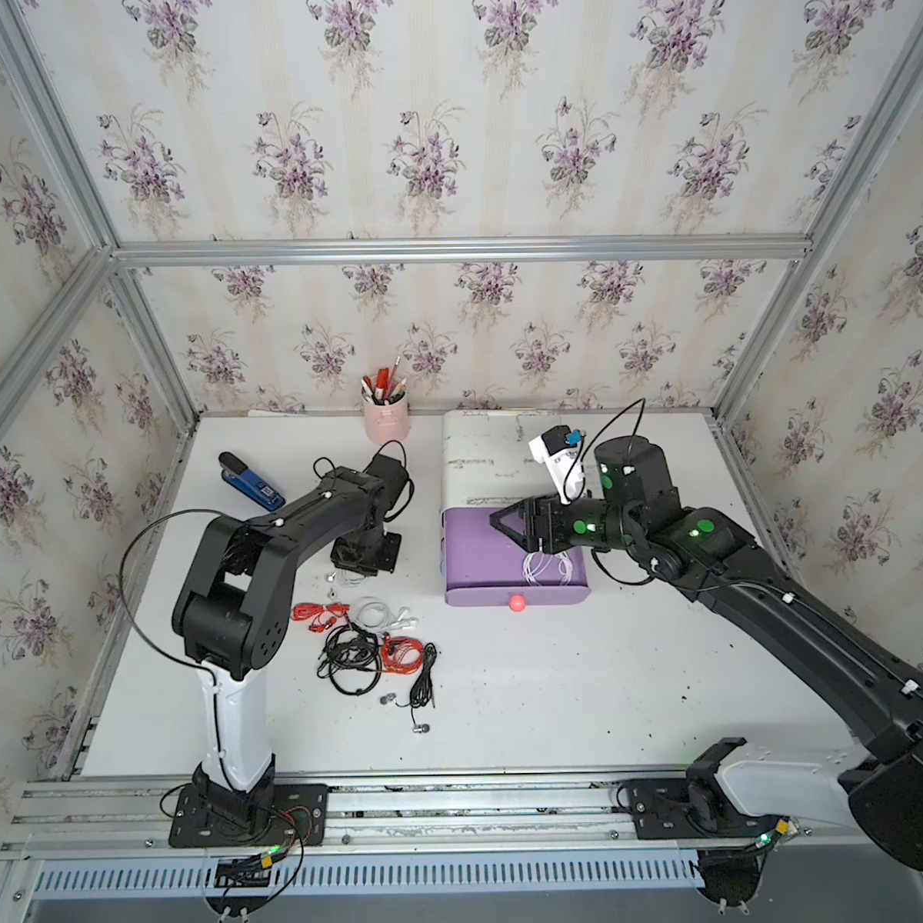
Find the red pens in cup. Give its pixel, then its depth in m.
(381, 388), 1.137 m
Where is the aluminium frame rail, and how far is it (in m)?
(127, 254), 0.953 m
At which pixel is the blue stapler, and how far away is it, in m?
(234, 471), 1.075 m
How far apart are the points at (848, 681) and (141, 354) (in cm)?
117.6
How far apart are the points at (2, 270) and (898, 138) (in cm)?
126.8
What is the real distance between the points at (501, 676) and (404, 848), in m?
0.26
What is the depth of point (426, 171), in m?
0.90
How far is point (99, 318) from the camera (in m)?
0.99
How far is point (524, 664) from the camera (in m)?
0.88
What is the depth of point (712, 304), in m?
1.09
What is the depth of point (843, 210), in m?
0.90
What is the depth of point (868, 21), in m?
0.75
